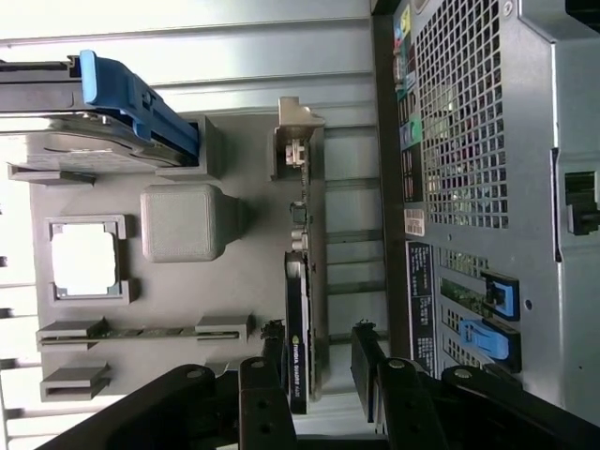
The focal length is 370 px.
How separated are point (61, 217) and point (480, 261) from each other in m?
0.27

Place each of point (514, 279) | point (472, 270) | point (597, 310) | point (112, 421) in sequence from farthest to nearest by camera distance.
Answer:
1. point (472, 270)
2. point (514, 279)
3. point (597, 310)
4. point (112, 421)

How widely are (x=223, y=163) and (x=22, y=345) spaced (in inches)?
8.28

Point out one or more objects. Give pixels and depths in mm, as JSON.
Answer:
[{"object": "gpu", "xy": [298, 320], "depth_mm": 204}, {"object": "computer case", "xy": [470, 141], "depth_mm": 165}, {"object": "tray", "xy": [253, 272], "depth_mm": 277}]

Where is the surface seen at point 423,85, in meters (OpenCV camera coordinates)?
(0.072, -0.084, 0.214)

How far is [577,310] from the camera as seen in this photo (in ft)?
0.38

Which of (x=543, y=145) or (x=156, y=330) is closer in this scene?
(x=543, y=145)

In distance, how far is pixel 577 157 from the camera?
0.11 meters

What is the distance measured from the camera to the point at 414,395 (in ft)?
0.28

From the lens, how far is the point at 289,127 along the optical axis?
0.16 m

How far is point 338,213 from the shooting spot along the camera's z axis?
28.2 cm

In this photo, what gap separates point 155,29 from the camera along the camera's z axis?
0.890ft

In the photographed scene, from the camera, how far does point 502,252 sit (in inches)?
5.72

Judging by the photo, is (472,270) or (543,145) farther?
(472,270)

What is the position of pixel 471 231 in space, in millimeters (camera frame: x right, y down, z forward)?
(79, 1, 170)

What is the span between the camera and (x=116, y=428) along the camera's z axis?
75 millimetres

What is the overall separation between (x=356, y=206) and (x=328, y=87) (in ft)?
0.30

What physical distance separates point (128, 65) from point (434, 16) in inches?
8.48
